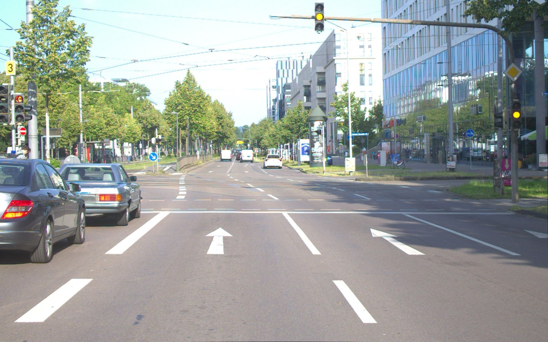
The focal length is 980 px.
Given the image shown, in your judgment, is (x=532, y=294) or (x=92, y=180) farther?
(x=92, y=180)

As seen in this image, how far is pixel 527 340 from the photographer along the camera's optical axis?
26.6 feet

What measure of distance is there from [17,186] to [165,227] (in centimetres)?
687

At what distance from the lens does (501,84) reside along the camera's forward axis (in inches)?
1123

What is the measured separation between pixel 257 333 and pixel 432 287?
356cm

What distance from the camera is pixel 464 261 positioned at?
46.1 feet

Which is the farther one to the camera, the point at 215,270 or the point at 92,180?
the point at 92,180

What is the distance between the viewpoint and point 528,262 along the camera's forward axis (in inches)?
549

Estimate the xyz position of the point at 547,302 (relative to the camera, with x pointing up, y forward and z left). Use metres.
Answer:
(-1.40, 10.14, -2.85)

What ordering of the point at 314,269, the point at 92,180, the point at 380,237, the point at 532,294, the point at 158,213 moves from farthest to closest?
the point at 158,213, the point at 92,180, the point at 380,237, the point at 314,269, the point at 532,294

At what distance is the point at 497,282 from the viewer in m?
11.7

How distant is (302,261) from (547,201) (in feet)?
54.1

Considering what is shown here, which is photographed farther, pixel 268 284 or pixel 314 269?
pixel 314 269

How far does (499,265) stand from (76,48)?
2190cm

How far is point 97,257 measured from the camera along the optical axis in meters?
14.2

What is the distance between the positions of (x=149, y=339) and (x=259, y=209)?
711 inches

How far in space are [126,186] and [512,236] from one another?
762 centimetres

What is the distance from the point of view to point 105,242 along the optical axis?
16.6 metres

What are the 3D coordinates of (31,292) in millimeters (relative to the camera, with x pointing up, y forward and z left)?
(-1339, 10561, 2598)

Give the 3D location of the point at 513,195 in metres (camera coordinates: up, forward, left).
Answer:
(-0.89, 31.16, -7.68)

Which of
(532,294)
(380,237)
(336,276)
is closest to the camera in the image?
(532,294)

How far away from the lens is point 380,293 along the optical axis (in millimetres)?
10787

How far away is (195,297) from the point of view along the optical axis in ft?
34.0
